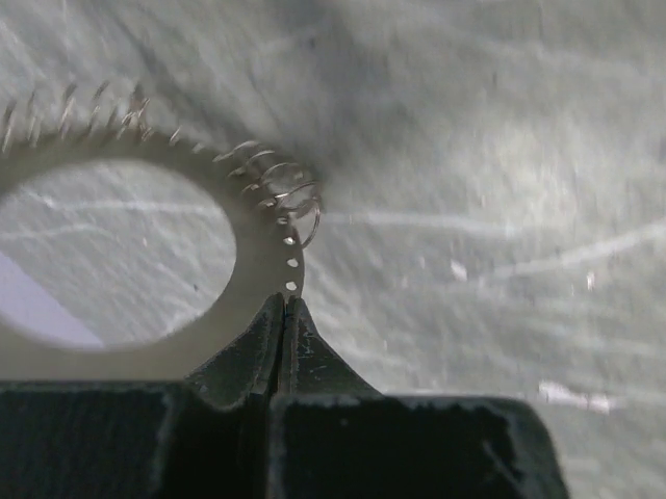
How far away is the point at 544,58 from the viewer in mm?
120

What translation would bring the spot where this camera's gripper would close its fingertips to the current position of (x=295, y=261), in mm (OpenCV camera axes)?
(-1, -13, 37)

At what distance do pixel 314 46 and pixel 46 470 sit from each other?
0.15 m

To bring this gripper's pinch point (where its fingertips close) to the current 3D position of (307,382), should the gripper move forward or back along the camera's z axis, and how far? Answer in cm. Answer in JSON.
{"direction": "back", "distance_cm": 7.0}

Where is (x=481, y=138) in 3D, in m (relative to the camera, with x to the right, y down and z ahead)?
(0.046, -0.035, 0.144)

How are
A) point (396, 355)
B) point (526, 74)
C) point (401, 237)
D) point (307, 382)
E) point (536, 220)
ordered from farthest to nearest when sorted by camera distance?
1. point (396, 355)
2. point (401, 237)
3. point (536, 220)
4. point (526, 74)
5. point (307, 382)

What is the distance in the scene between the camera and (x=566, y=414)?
21.8 cm

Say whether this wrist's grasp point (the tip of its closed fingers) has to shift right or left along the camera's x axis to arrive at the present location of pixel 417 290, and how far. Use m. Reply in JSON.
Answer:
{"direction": "right", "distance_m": 0.053}

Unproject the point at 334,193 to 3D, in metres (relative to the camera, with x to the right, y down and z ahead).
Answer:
(0.000, -0.024, 0.191)

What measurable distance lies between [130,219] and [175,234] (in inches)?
1.69

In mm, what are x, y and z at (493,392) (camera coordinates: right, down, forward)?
(82, 74, 235)

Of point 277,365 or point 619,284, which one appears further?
point 619,284

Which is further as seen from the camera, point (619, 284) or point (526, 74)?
point (619, 284)

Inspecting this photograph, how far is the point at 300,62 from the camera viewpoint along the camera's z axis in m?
0.15

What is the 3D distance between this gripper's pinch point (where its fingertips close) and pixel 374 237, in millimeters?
63

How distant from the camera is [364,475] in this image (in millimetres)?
30

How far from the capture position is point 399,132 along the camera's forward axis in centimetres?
15.6

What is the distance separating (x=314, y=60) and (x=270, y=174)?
59 millimetres

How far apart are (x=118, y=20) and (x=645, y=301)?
0.744 ft

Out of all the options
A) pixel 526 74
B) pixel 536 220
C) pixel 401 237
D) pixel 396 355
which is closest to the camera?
pixel 526 74

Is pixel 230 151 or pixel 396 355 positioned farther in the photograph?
pixel 396 355

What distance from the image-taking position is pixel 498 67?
12.6 cm

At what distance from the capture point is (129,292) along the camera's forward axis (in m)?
0.41

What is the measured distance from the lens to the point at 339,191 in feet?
0.62

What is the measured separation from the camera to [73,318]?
587 millimetres

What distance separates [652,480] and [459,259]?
0.500 ft

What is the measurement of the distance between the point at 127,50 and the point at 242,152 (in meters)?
0.07
